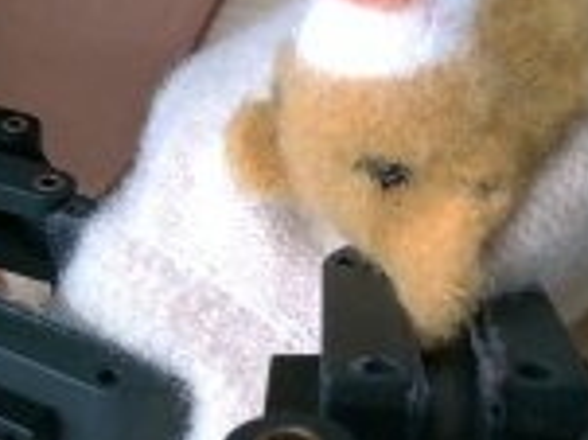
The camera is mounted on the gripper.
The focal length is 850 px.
Along the viewing direction, how far away is pixel (x=5, y=48)?
24.2 centimetres
Which object lies further away from the lens, pixel (x=274, y=161) or pixel (x=352, y=204)?
Pixel (x=274, y=161)
I want to know how far pixel (x=177, y=426) is from the camera.
13.6 centimetres
Is pixel (x=344, y=297) nearer than 21 centimetres to the camera or not? Return a boolean.
True
